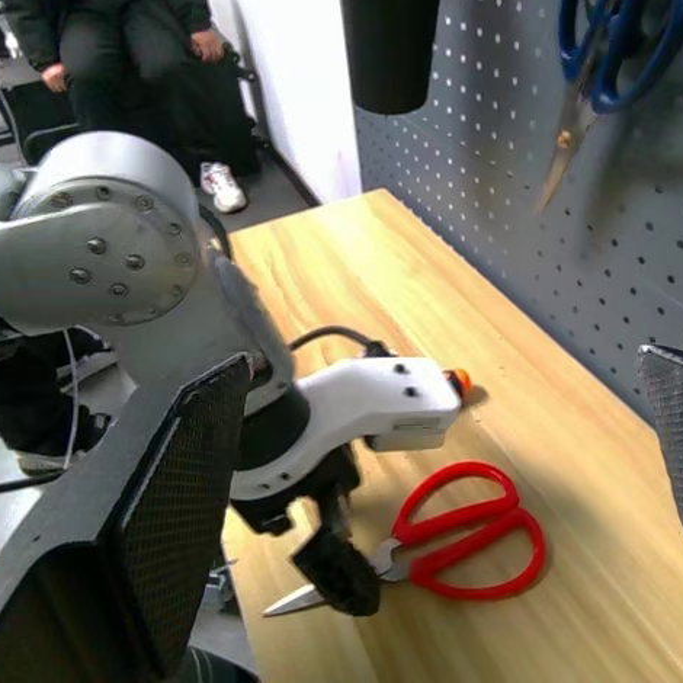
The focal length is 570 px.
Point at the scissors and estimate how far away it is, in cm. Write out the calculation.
Position in the image: (507, 516)
Edges: (405, 503), (534, 582)
Span in the image = √((534 − 405)² + (582 − 503)²) = 151 px
Real span ≈ 9.1 cm
Depth = focal length × real span / span in the image = 570 × 9.1 / 151 = 34.4 cm
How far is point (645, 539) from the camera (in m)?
0.337
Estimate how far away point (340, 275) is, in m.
0.583
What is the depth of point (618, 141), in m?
0.349
